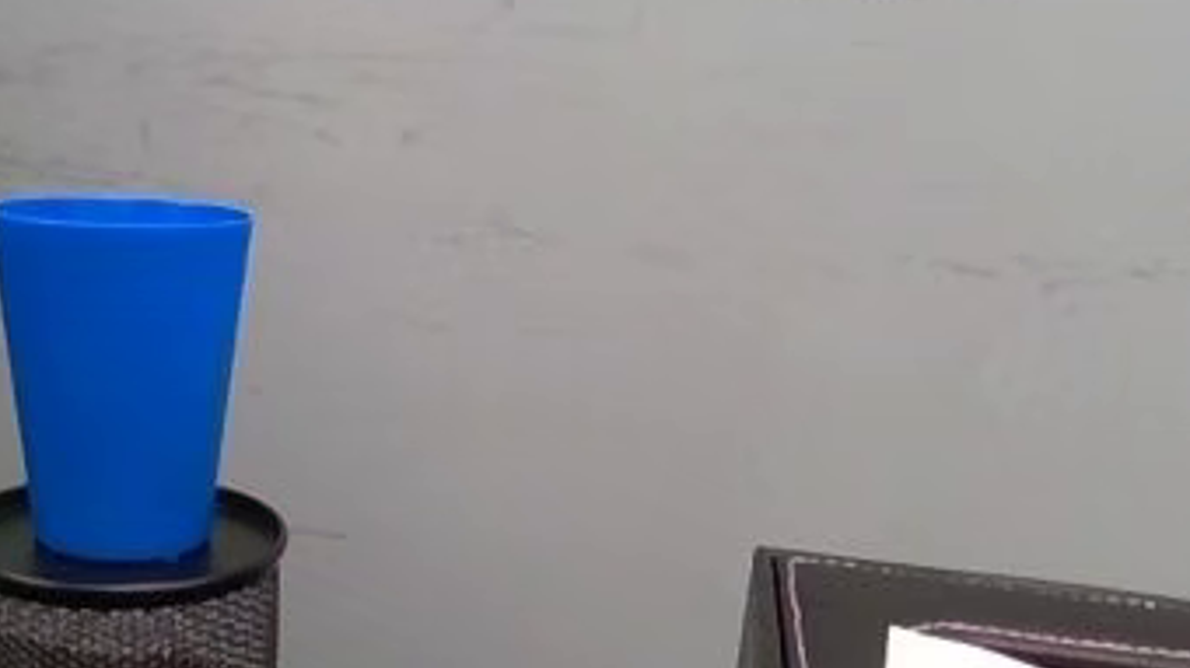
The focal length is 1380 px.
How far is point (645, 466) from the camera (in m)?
0.742
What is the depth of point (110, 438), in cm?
31.7
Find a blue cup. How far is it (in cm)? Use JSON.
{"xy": [117, 288], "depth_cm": 30.1}
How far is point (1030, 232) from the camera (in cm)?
67.1
